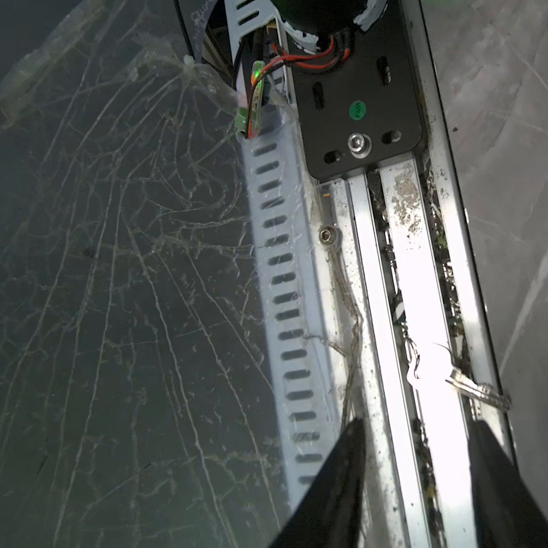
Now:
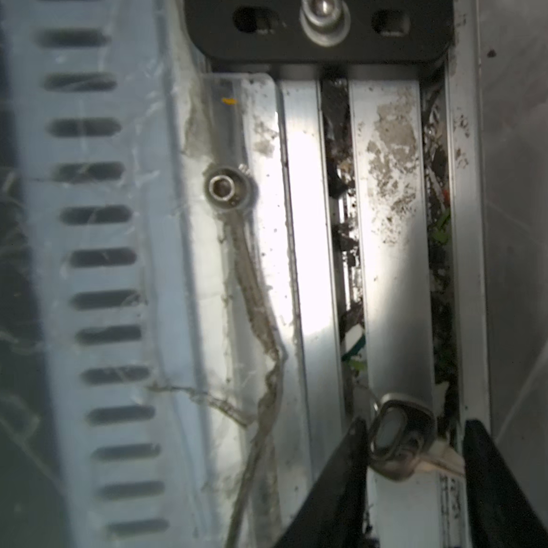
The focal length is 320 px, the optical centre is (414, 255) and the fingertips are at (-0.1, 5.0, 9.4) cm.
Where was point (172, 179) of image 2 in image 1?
[306, 236]
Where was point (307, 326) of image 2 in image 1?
[372, 303]
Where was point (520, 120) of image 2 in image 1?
[480, 161]
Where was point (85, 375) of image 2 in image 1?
[279, 335]
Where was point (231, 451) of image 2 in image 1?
[340, 372]
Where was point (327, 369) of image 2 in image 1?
[385, 328]
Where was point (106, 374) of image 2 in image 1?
[287, 334]
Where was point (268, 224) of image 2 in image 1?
[347, 250]
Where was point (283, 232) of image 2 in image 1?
[355, 252]
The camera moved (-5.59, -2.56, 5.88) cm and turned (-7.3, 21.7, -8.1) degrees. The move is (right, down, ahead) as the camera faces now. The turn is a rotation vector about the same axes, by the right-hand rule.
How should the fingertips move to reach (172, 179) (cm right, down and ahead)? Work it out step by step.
Same point in image 1: (306, 236)
Lens distortion: small, but non-square pixels can throw off triangulation
Depth: about 8.8 cm
Right of the camera: about -6.7 cm
Down from the camera: about -1.9 cm
Offset = (right, down, depth) - fingertips = (-6.7, -1.9, 8.8) - (-0.1, 5.0, 9.4) = (-6.6, -6.9, -0.6) cm
Between the fingers? no
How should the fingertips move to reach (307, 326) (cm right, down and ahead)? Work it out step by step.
Same point in image 1: (372, 303)
Lens distortion: small
Without the rotation = (372, 303) rotated by (7.3, -21.7, 8.1) degrees = (232, 249)
Disparity in y = 249 - 326 = -77 px
Pixels from centre = 249 - 255 = -6 px
Depth = (focal length * move down - pixels from centre * move ahead) / disparity = (320 * (-2.56) - (-6) * 5.88) / (-77) = (-819.2 - (-35.28)) / (-77) = -783.92 / (-77) = 10.2 cm
Right of the camera: about -3.4 cm
Down from the camera: about 2.1 cm
Offset = (right, down, depth) - fingertips = (-3.4, 2.1, 10.2) - (-0.1, 5.0, 9.4) = (-3.3, -2.9, 0.8) cm
Between the fingers? no
